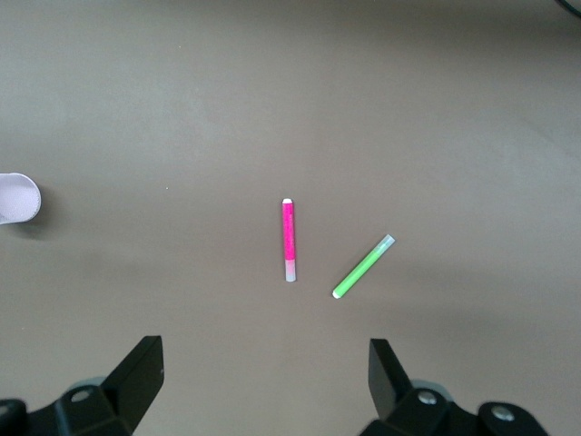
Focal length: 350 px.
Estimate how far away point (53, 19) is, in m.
0.550
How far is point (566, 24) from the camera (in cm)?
51.0
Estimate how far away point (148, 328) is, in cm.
60.2
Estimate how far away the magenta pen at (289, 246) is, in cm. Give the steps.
True size ≈ 13.4 cm
Edge pixels: (287, 199), (291, 281)
Size in pixels = sqrt((291 - 287)^2 + (281 - 199)^2) = 82 px
Depth = focal length * true size / size in pixels = 350 * 13.4 / 82 = 57.2 cm
